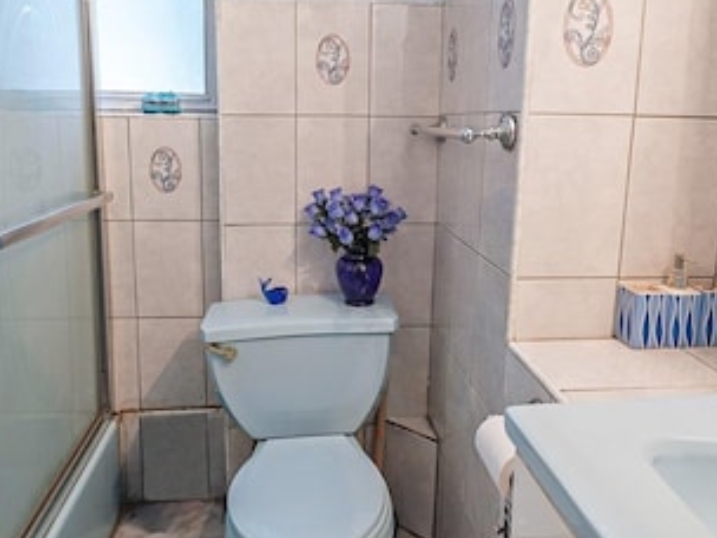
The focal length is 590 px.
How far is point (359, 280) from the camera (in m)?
1.515
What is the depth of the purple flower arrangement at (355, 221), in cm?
148.7
